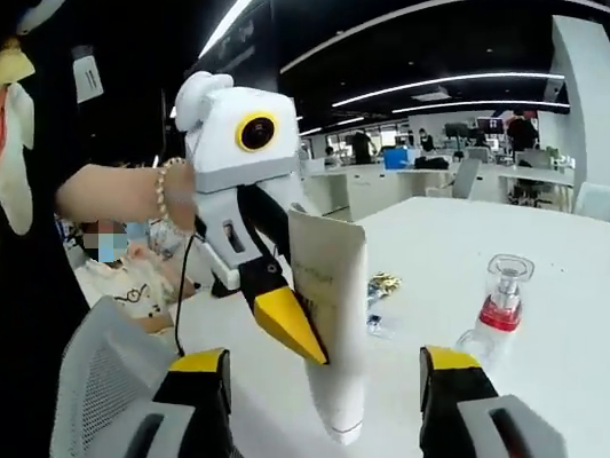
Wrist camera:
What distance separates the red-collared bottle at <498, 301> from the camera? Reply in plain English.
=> Close to 13.7 centimeters.
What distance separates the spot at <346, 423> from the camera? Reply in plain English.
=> Close to 12.0 centimeters.
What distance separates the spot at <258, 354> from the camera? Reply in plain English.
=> Close to 33.4 centimeters.
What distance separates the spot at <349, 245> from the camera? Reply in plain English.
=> Close to 9.3 centimeters.
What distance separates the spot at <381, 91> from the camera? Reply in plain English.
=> Close to 445.8 centimeters.
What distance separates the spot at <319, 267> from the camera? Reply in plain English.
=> Close to 11.0 centimeters.
